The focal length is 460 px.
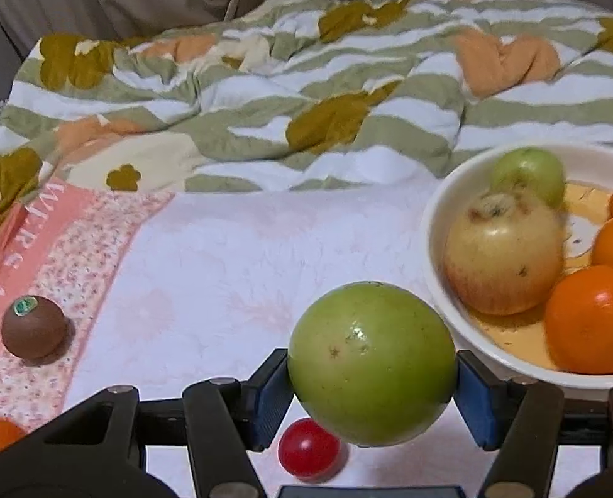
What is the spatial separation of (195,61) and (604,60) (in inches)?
34.68

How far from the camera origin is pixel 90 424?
0.274 ft

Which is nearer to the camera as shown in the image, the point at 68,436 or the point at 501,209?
the point at 68,436

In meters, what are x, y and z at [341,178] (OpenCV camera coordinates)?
(0.046, -0.094, 0.622)

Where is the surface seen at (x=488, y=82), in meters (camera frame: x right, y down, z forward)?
(0.313, -0.295, 0.747)

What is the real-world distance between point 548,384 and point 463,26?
972 mm

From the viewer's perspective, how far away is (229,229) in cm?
38.2

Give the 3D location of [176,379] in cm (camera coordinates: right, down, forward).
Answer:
(-8.8, 8.6, 29.7)

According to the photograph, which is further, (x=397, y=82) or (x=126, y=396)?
(x=397, y=82)

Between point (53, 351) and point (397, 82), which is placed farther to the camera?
point (397, 82)

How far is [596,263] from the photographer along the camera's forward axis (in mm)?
236

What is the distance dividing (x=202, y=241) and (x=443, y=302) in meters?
0.212

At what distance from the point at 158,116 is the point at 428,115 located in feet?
1.842

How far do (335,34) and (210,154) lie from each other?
48.1cm

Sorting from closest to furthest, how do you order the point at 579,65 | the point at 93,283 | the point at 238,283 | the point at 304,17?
the point at 238,283 < the point at 93,283 < the point at 579,65 < the point at 304,17

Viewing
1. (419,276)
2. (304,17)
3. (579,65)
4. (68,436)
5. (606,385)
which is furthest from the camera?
(304,17)

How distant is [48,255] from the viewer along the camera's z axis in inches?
16.93

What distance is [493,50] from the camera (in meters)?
0.772

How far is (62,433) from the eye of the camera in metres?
0.075

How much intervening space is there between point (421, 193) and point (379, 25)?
2.751 ft

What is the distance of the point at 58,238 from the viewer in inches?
17.60

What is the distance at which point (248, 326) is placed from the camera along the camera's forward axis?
312 mm

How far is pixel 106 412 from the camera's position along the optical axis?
0.290 ft
